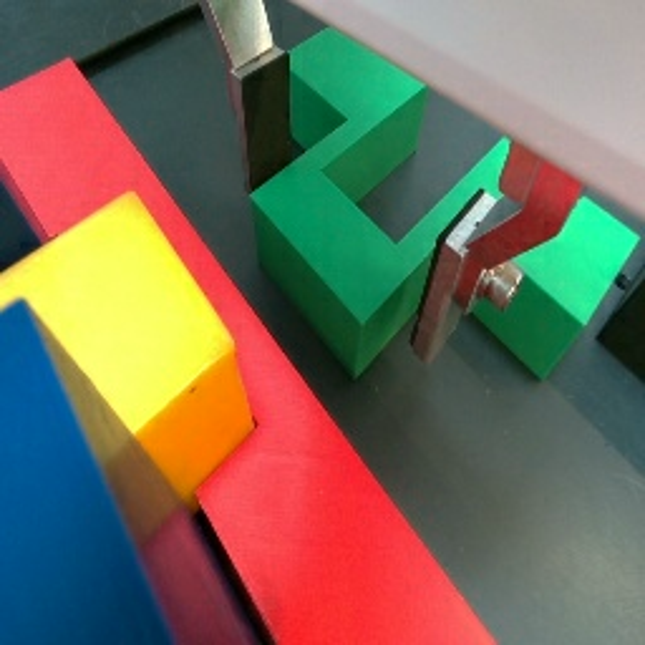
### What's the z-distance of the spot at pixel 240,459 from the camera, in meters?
about 0.085 m

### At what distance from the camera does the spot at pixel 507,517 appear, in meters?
about 0.132 m

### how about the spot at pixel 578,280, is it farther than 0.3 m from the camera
no

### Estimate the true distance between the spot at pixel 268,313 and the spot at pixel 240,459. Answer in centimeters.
about 8.5 cm

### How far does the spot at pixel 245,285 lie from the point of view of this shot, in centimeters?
about 17.2 cm

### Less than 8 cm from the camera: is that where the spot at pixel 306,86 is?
no

